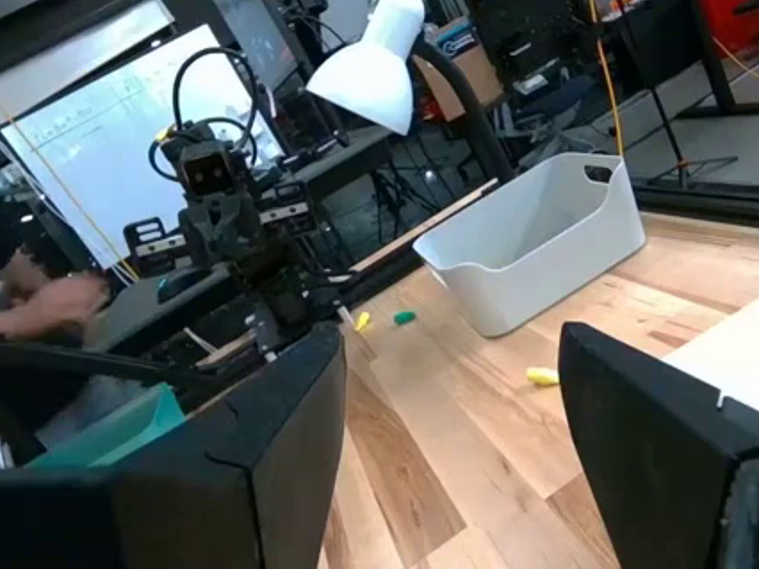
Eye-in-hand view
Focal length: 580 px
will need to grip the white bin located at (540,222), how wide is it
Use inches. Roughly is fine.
7 in

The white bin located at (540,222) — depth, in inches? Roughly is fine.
25 in

